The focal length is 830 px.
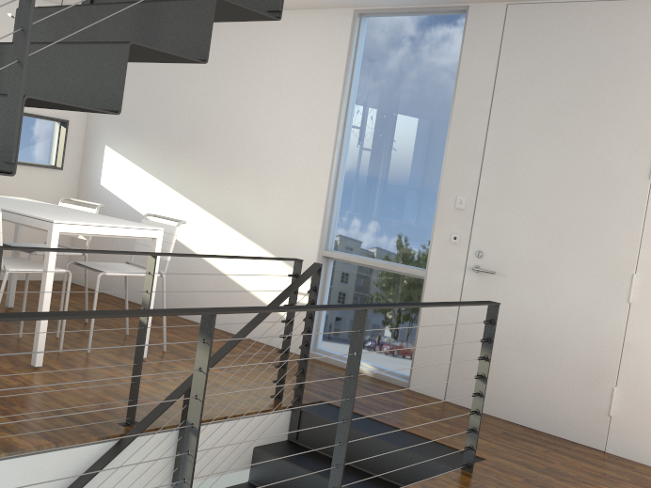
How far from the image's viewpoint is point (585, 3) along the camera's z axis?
14.0ft

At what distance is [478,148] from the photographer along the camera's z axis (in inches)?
181

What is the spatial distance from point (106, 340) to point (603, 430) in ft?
8.99

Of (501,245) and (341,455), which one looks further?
(501,245)

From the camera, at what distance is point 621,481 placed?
368cm

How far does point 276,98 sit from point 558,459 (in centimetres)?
290

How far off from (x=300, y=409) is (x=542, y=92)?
80.6 inches

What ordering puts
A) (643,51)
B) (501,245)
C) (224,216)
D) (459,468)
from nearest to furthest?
(459,468), (643,51), (501,245), (224,216)

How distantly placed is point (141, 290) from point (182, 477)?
4225 millimetres

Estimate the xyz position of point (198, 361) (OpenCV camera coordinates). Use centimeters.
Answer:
(-33, 31, 216)

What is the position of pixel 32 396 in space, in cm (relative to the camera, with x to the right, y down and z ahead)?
(-126, 66, 353)

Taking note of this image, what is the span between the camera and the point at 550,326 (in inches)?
170

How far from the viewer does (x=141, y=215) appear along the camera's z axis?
6310mm

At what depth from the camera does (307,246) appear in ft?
17.4

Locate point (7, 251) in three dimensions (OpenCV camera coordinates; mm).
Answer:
(-2487, 60, 6401)

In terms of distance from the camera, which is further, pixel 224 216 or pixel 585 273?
pixel 224 216

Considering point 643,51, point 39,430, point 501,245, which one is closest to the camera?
point 39,430

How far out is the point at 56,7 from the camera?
247 centimetres

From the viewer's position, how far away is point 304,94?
5.37 m

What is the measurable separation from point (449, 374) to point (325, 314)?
3.24 ft

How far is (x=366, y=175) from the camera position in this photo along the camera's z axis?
5137mm

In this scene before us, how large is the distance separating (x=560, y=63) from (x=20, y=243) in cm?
339
